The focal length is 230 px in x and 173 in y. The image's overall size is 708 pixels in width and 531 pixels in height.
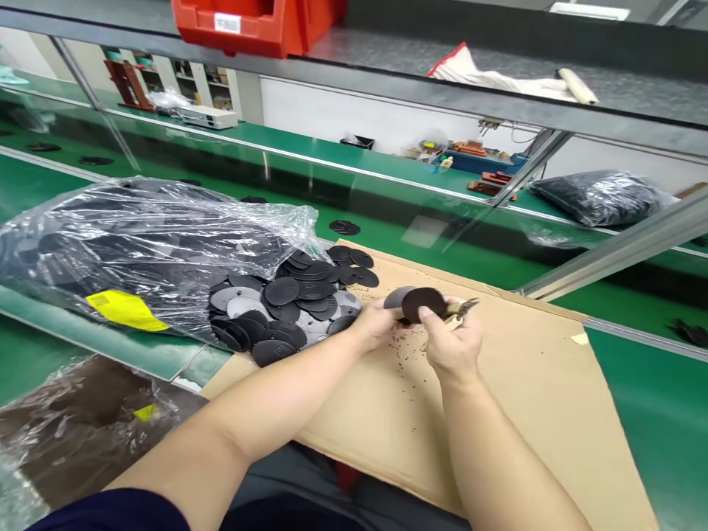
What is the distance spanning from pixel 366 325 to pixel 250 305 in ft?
0.60

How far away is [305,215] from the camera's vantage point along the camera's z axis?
0.39 m

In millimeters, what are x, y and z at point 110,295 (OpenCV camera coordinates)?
(-295, 48, 257)

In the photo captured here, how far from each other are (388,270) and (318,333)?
0.25m

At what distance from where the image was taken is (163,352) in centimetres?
33.0

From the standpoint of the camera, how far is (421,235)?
1625 millimetres

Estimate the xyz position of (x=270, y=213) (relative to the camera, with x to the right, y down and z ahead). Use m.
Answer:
(-0.139, -0.115, 0.372)

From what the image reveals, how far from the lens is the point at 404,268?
1.782ft

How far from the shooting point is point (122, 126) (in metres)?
1.13

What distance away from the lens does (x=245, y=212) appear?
35.9cm

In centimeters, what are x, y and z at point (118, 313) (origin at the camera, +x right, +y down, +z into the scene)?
(-29.4, 7.9, 26.6)

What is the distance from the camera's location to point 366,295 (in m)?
0.46

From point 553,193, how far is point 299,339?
129.4cm

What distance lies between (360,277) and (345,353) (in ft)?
0.70

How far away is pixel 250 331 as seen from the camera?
321mm

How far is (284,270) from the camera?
1.401 ft

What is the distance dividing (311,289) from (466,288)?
0.35 meters
